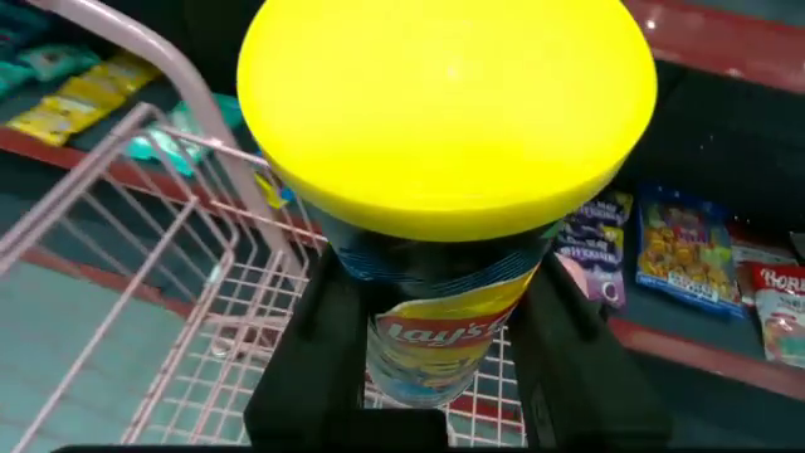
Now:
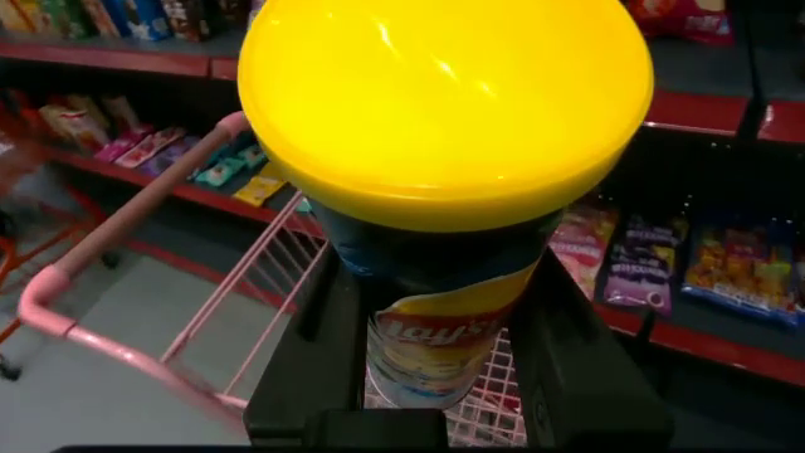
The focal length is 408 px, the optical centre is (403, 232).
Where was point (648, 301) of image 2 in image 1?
[603, 294]
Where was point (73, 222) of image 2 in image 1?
out of view
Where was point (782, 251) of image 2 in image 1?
[720, 233]
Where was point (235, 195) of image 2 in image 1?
[14, 125]
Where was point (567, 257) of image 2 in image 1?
hidden
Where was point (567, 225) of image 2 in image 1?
hidden
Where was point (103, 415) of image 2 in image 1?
out of view
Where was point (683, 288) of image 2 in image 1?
[638, 278]
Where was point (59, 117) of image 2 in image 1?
out of view
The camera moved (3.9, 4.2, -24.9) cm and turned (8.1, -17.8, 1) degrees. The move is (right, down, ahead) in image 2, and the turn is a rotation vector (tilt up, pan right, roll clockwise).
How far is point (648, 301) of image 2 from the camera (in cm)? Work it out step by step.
Match in image 1: (603, 294)
Lens distortion: small
With the camera's turn undone = (603, 294) rotated by (-8.1, 17.8, -1) degrees = (811, 373)
Disparity in x = 811 − 648 = 163 px
Pixels from centre = 811 − 403 = 408 px
Depth = (focal length × move right − pixels from centre × move ahead) ÷ disparity = (408 × 3.9 − 408 × (-24.9)) ÷ 163 = (1591.2 − (-10159.2)) ÷ 163 = 11750.4 ÷ 163 = 72.1 cm
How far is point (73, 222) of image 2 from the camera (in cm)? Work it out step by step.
Match in image 1: out of view, so can't triangulate
Depth by eye ≈ 190.5 cm
